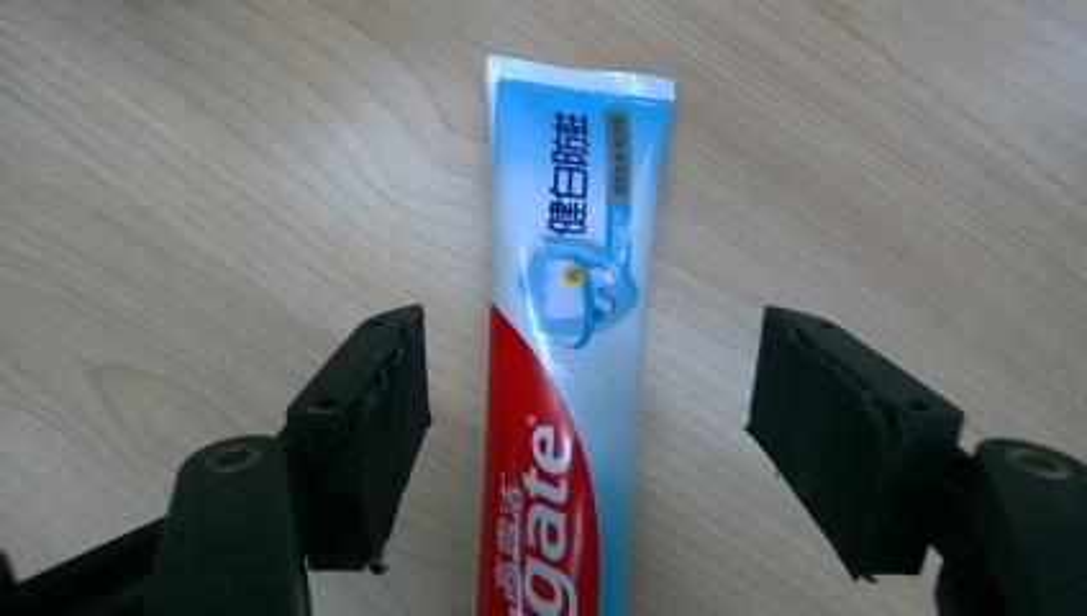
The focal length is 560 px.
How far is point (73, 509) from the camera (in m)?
0.157
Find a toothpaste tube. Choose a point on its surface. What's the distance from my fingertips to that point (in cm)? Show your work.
Where the fingertips would meet: pixel (586, 340), depth: about 11.2 cm
Toothpaste tube: pixel (578, 121), depth: about 16.4 cm
Forward = object depth - fingertip depth = 16.4 - 11.2 = 5.2 cm
Right of the fingertips: about 0.2 cm
Down from the fingertips: about -6.1 cm
Straight-line distance = sqrt(forward^2 + right^2 + down^2) = sqrt(5.2^2 + 0.2^2 + (-6.1)^2) = 8.0 cm
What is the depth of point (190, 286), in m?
0.166
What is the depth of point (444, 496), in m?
0.160
